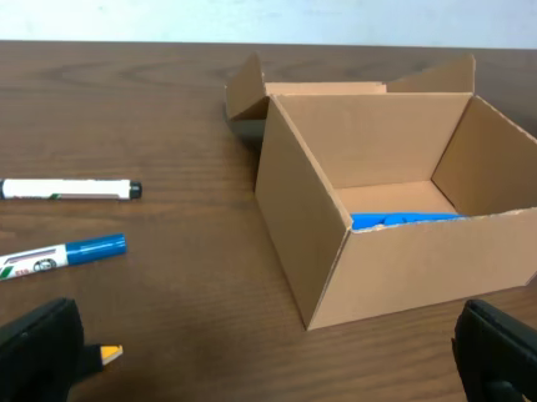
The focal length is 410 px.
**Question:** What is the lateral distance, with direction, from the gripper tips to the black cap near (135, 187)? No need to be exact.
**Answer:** 105 mm to the left

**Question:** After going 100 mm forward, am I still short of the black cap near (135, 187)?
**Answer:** yes

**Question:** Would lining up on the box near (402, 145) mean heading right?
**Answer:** yes

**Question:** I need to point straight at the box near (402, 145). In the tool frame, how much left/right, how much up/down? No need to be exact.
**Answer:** 125 mm to the right and 64 mm down

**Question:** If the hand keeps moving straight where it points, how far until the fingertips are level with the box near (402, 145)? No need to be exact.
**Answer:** 276 mm

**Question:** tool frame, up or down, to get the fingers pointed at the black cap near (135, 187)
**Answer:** down

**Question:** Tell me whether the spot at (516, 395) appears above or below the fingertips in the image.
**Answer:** below

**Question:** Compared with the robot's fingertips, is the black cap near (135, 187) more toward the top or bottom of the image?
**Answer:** top

